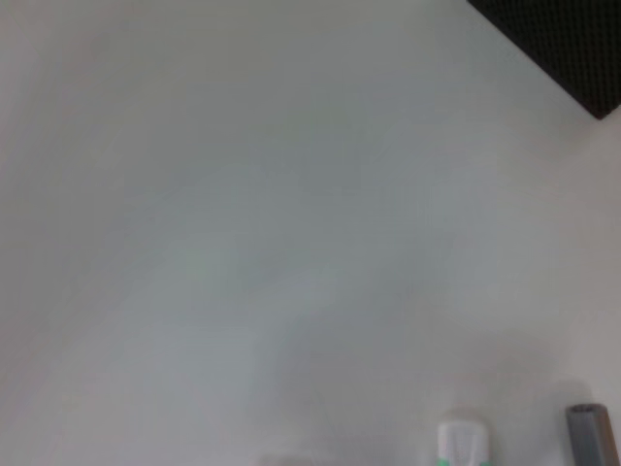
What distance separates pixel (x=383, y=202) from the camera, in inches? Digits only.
7.9
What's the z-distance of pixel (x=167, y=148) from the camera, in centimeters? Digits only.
21.3
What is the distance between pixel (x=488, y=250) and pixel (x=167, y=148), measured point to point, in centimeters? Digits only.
11.8
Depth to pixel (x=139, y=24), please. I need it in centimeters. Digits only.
22.0
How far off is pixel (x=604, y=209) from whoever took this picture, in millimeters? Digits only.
191
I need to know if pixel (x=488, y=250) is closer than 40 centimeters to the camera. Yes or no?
yes
